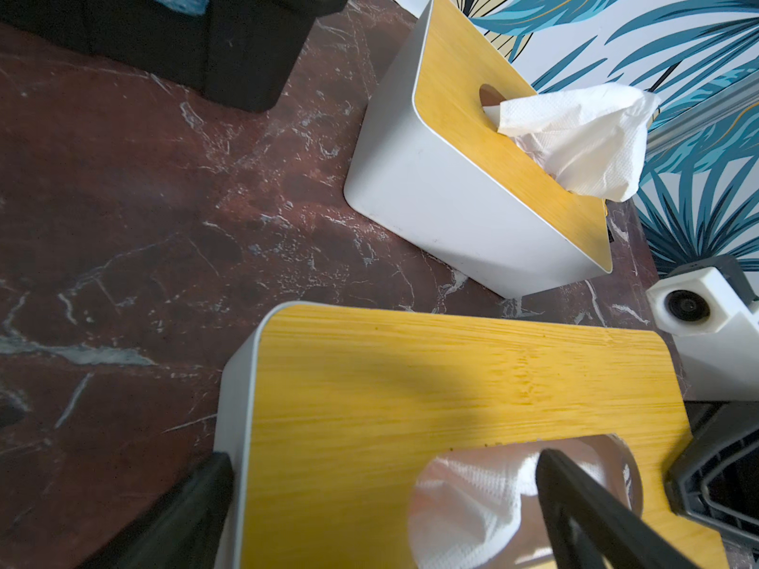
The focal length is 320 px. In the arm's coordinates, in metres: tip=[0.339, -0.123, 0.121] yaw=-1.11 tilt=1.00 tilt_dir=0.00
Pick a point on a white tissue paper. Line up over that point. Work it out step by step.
White tissue paper: at (579, 131)
Spot straight below the gripper: (377, 462)
Gap right in the image ~ 0.135 m
Gap up in the image ~ 0.177 m
Image right, in the arm's axes = (cos(yaw), sin(yaw)) = (cos(-1.11), sin(-1.11)) = (0.445, -0.896)
Image up, in the arm's axes = (-sin(yaw), cos(yaw)) = (0.896, 0.445)
Move = gap right * image right + gap up * image up = 0.135 * (0.445, -0.896) + 0.177 * (0.896, 0.445) = (0.219, -0.042) m
New position = tip + move = (0.339, -0.123) + (0.219, -0.042) = (0.558, -0.165) m
Length of the move = sqrt(0.219**2 + (-0.042)**2) = 0.223 m
Lined up before moving (within 0.02 m)? 0.223 >= 0.02, so no
